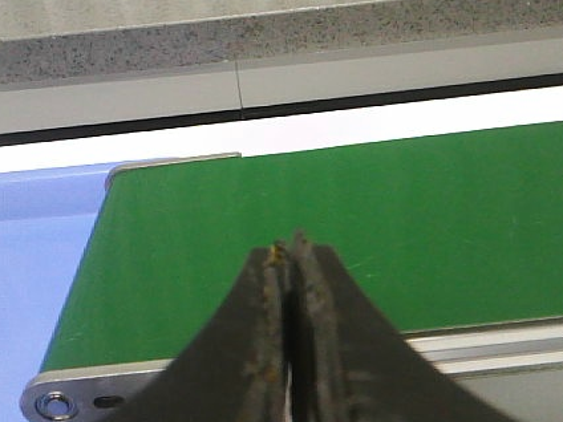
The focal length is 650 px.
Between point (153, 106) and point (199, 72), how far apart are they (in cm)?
5.3

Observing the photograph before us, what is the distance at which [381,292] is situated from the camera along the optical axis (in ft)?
0.890

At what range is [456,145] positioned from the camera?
1.178 feet

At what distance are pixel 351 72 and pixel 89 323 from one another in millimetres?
351

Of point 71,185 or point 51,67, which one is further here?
point 51,67

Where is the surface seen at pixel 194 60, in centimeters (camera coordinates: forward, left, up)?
(53.6, 7.3, 12.6)

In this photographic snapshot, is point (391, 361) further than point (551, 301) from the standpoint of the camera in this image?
No

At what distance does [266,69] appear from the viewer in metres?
0.548

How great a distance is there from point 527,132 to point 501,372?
159 millimetres

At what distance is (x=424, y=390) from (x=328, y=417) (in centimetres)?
1.1

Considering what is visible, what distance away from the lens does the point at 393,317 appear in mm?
259

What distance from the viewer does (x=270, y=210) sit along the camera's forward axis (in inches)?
12.92

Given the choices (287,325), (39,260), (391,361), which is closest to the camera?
(391,361)

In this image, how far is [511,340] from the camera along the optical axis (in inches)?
9.70

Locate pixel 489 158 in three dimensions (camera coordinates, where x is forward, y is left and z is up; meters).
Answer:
(0.344, -0.110, 0.028)

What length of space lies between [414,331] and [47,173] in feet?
1.009

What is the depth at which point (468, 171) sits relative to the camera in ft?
1.107

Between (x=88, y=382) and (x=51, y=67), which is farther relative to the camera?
(x=51, y=67)

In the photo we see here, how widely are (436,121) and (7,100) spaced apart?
1.180 feet

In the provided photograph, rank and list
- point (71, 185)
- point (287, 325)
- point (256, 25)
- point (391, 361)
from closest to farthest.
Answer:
1. point (391, 361)
2. point (287, 325)
3. point (71, 185)
4. point (256, 25)

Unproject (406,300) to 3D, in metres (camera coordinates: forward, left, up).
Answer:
(0.265, -0.050, -0.035)

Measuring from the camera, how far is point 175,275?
11.62 inches

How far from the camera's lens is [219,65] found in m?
0.544
